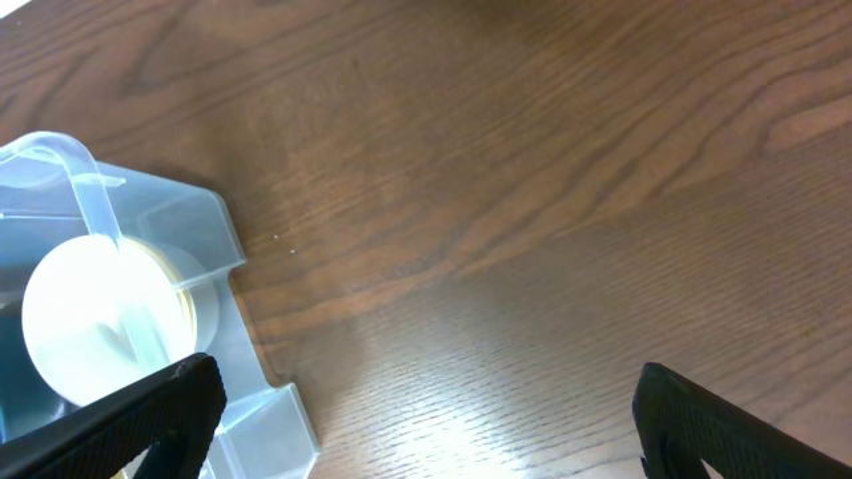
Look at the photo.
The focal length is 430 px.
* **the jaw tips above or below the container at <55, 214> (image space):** below
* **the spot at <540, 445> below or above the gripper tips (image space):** below
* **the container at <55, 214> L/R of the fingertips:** left
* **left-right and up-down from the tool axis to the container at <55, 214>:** left: 12.2 inches, down: 2.4 inches
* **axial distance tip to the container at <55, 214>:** 10.2 inches
